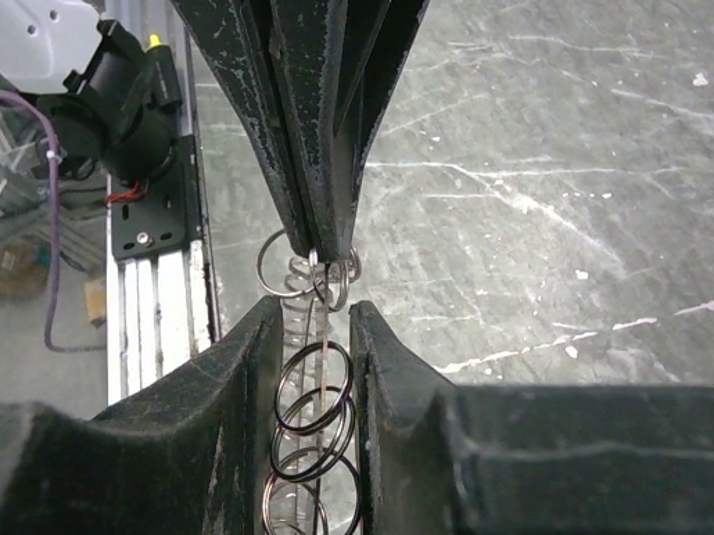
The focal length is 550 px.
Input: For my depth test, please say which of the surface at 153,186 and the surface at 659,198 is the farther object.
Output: the surface at 153,186
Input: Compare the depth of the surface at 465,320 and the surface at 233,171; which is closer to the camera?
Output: the surface at 465,320
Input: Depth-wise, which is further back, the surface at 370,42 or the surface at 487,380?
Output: the surface at 487,380
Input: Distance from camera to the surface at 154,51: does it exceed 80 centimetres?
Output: no
